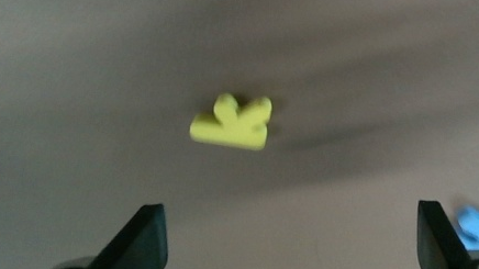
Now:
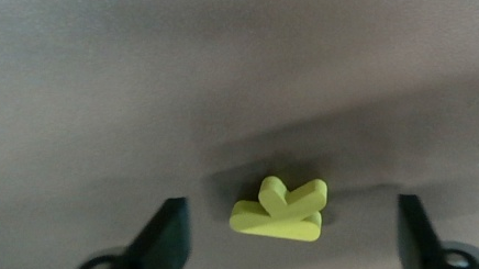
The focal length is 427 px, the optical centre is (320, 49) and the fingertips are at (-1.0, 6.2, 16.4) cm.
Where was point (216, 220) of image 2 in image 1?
[178, 130]
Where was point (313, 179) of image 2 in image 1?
[260, 96]
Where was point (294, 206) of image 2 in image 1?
[244, 119]
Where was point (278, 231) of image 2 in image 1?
[229, 140]
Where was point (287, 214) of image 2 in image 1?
[237, 126]
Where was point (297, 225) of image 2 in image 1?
[245, 135]
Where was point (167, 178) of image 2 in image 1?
[135, 93]
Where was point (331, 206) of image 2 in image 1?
[274, 118]
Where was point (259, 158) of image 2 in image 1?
[215, 78]
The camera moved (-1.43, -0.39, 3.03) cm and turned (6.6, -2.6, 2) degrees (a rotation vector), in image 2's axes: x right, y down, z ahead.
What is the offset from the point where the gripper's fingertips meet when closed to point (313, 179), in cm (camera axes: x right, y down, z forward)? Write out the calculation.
Same point in image 1: (260, 96)
Lens distortion: small
With the camera's turn undone = (260, 96) rotated by (-6.6, 2.6, -2) degrees = (281, 148)
Parallax in x = 281 - 313 = -32 px
Pixels from centre = 281 - 320 = -39 px
Depth = (focal length × move right - pixels from centre × move ahead) / parallax = (427 × (-1.43) - (-39) × 3.03) / (-32) = (-610.61 - (-118.17)) / (-32) = -492.44 / (-32) = 15.4 cm
Right of the camera = (x - centre x) × depth / focal length = (313 - 320) × 15.4 / 427 = -0.3 cm
Down from the camera = (y - centre y) × depth / focal length = (179 - 49) × 15.4 / 427 = 4.7 cm
From the fingertips = (right, down, depth) - fingertips = (-0.3, 4.7, 15.4) - (-1.0, 6.2, 16.4) = (0.7, -1.5, -1.0) cm
Would closing now pinch that exact spot? maybe
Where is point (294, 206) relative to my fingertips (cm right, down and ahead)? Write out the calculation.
Same point in image 1: (244, 119)
Lens distortion: small
With the camera's turn undone = (244, 119) rotated by (-6.6, 2.6, -2) degrees = (266, 172)
Parallax in y = 172 - 206 = -34 px
Pixels from centre = 172 - 49 = 123 px
Depth = (focal length × move down - pixels from centre × move ahead) / parallax = (427 × (-0.39) - 123 × 3.03) / (-34) = (-166.53 - 372.69) / (-34) = -539.22 / (-34) = 15.9 cm
Right of the camera = (x - centre x) × depth / focal length = (294 - 320) × 15.9 / 427 = -1.0 cm
Down from the camera = (y - centre y) × depth / focal length = (206 - 49) × 15.9 / 427 = 5.8 cm
From the fingertips = (right, down, depth) - fingertips = (-1.0, 5.8, 15.9) - (-1.0, 6.2, 16.4) = (0.0, -0.4, -0.5) cm
Would closing now pinch that exact spot? yes
